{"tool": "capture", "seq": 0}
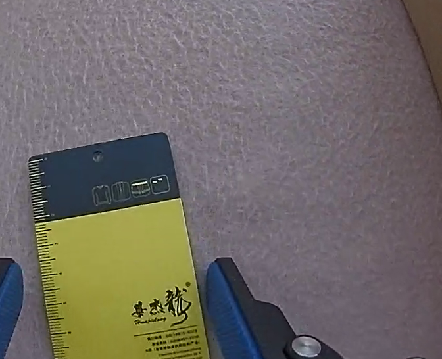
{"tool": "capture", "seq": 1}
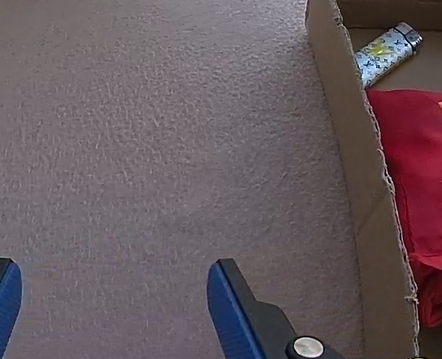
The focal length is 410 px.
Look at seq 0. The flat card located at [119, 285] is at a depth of 0.123 m.
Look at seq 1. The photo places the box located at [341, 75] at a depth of 0.197 m.
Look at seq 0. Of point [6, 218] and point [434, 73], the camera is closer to point [6, 218].
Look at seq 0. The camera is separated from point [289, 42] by 0.152 m.
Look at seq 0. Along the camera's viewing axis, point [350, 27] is 0.157 m out.
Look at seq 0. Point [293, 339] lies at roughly 0.087 m from the camera.
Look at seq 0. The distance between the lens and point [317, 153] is 0.141 m.
